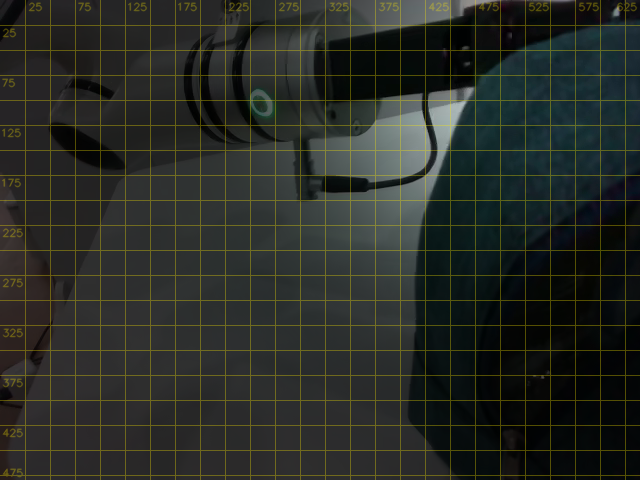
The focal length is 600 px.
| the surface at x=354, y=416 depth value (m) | 0.328 |
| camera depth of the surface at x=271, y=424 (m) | 0.332 |
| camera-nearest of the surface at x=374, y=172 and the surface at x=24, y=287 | surface at x=374, y=172 |
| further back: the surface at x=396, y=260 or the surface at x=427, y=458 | surface at x=396, y=260 |
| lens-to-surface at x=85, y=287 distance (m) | 0.474 |
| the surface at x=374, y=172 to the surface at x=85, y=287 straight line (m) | 0.277 |
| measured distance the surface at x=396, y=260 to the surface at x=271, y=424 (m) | 0.168 |
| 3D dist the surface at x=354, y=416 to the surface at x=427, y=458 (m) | 0.046 |
